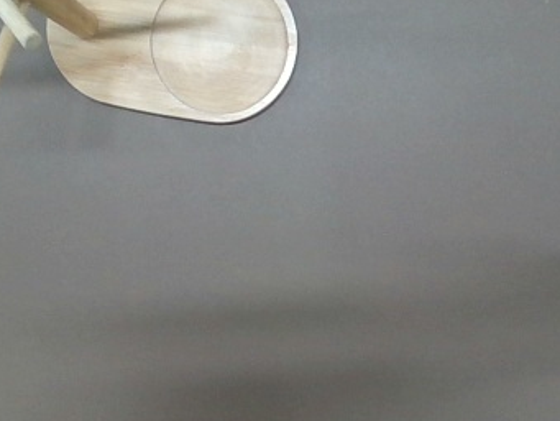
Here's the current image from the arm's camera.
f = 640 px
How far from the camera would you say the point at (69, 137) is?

approximately 58.1 cm

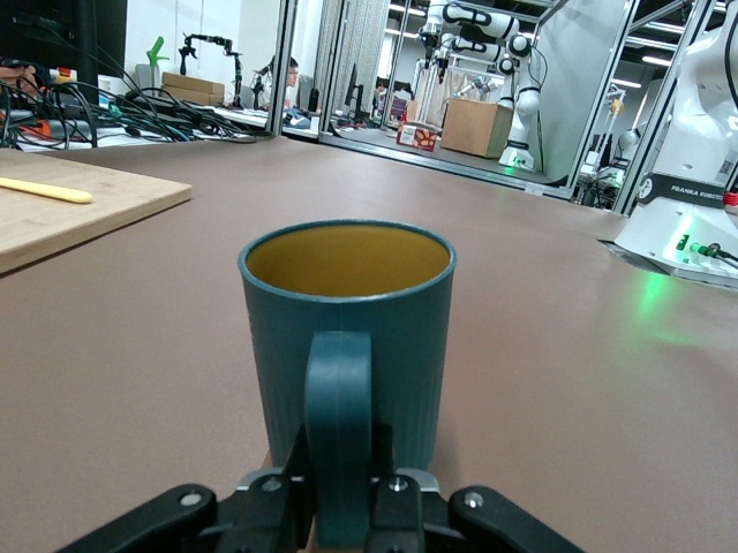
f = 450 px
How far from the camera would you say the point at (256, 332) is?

approximately 15.4 cm

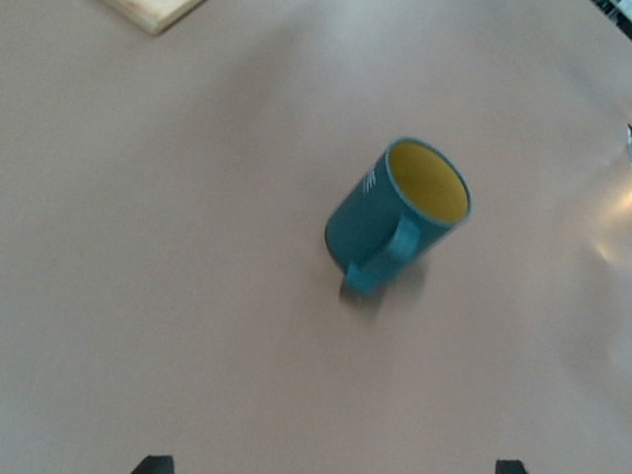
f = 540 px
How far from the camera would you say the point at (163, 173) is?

approximately 41.1 cm

